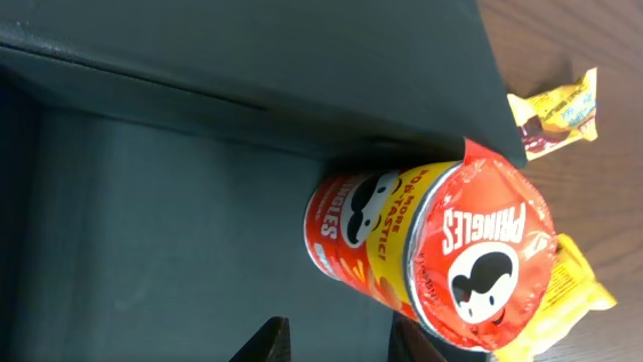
how wide would u say the can is
I need it in centimeters.
6.6 centimeters
Depth to the can, please. I need it in centimeters.
12.2 centimeters
Give me a length estimate for the can. I need it in centimeters.
10.2 centimeters
